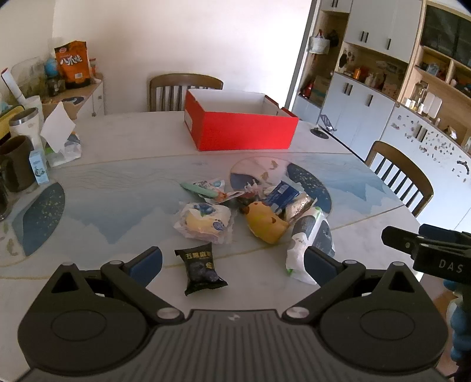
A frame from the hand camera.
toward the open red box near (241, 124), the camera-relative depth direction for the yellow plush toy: farther
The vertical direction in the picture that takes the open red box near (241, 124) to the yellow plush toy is down.
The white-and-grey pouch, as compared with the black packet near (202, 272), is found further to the right in the image.
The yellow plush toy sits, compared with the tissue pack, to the right in the photo.
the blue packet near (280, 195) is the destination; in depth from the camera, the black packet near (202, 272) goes farther
